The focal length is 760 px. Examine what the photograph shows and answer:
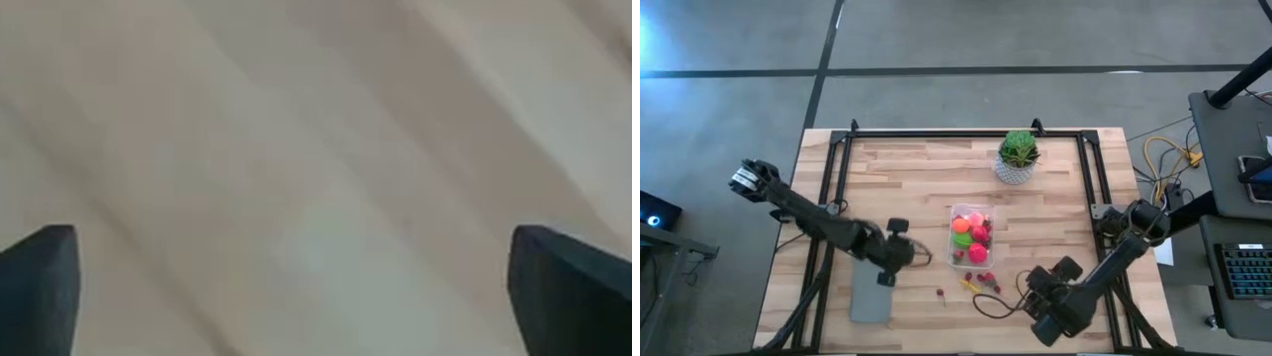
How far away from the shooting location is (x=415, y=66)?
0.20 metres

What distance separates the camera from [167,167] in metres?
0.17

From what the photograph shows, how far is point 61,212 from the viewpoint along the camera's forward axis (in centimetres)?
16.4

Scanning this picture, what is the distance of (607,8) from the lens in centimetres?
21.6

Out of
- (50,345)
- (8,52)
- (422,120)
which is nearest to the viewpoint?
(50,345)

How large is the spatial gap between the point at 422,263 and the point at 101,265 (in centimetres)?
7.9

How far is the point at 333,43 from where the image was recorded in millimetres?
187

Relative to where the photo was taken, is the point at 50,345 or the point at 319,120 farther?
the point at 319,120

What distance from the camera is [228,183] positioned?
0.18 m

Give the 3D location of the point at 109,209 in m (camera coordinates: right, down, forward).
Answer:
(-0.046, 0.007, 0.168)

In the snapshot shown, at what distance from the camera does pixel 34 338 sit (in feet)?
0.28

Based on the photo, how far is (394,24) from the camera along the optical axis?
0.632ft

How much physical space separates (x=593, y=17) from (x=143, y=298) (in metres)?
0.14

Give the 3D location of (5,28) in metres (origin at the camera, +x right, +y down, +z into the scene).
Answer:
(-0.067, -0.032, 0.159)

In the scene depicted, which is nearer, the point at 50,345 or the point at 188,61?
the point at 50,345

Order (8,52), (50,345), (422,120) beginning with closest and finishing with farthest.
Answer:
1. (50,345)
2. (8,52)
3. (422,120)

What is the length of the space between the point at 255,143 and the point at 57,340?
0.306 ft

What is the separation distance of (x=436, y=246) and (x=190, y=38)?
3.16 inches

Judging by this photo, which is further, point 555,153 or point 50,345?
point 555,153

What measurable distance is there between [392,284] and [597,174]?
0.221ft

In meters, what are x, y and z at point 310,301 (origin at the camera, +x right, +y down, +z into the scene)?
(-0.002, 0.029, 0.185)

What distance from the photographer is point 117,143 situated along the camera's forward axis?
168 mm

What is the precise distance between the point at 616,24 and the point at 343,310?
111 mm
